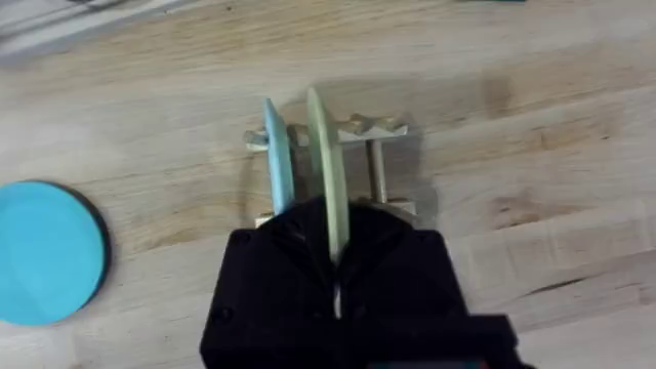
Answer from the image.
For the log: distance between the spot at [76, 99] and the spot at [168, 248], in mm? The distance is about 140 millimeters.
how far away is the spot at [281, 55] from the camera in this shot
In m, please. About 0.303 meters.
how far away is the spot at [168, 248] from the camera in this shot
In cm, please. Looks like 30.7 centimeters.
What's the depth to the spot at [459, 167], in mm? I'd say 311 millimeters.
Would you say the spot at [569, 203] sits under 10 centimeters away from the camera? No
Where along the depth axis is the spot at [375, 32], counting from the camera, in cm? It's 30.4 centimeters away.
